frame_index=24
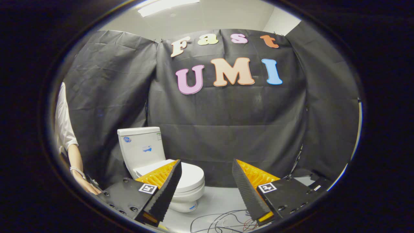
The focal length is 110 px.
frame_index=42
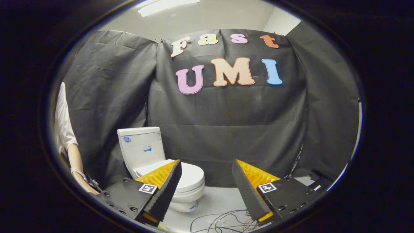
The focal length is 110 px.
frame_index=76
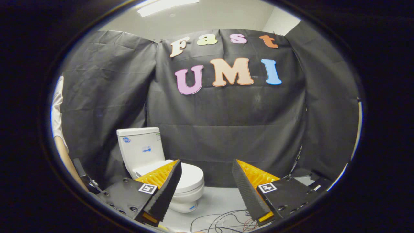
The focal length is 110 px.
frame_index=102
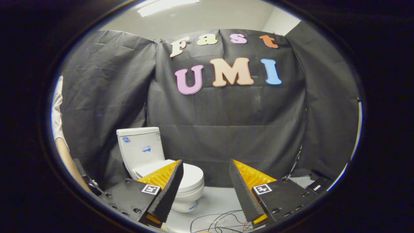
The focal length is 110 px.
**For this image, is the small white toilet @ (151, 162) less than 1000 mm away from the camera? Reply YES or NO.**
YES

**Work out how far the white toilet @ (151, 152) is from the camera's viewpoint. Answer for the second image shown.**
around 728 mm

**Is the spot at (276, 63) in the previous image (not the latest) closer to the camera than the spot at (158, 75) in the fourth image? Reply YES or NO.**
YES

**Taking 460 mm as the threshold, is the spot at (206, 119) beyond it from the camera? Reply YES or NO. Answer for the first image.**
YES

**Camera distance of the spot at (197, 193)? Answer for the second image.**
around 434 mm

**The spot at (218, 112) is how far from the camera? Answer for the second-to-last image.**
around 905 mm

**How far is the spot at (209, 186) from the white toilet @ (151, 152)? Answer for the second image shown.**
around 742 mm

